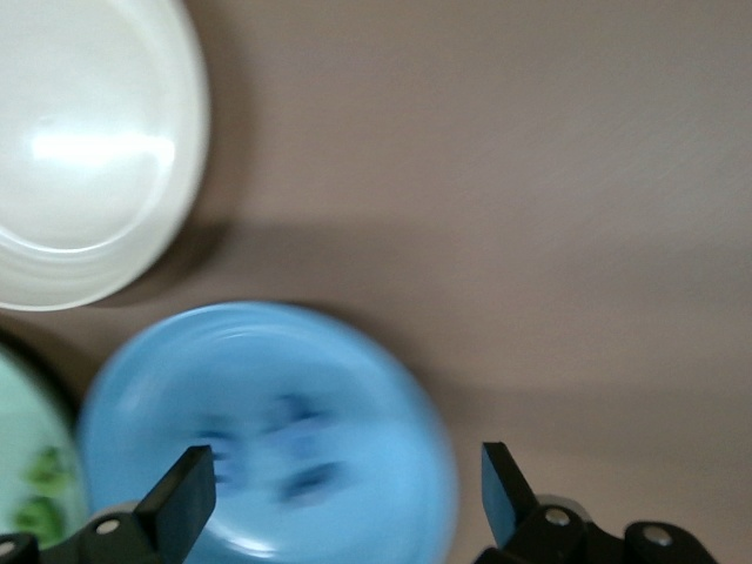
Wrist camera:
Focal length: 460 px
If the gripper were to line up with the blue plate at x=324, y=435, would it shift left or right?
left

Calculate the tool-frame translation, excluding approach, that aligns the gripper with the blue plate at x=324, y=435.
left by 1.7 centimetres, down by 3.1 centimetres

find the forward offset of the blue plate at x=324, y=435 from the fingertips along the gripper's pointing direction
7.8 centimetres

